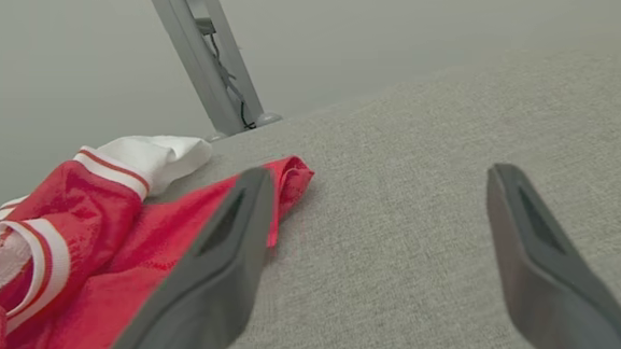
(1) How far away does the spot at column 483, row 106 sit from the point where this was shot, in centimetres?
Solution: That's 34.3 cm.
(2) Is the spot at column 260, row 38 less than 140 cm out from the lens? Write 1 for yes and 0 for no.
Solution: 1
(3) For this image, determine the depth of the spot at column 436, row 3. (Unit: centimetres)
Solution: 66.1 cm or so.
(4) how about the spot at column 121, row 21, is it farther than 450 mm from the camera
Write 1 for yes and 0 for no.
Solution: 1
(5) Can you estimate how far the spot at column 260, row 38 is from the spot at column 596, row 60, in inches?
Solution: ~16.8 in
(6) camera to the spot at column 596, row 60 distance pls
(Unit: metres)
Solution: It's 0.353 m away.
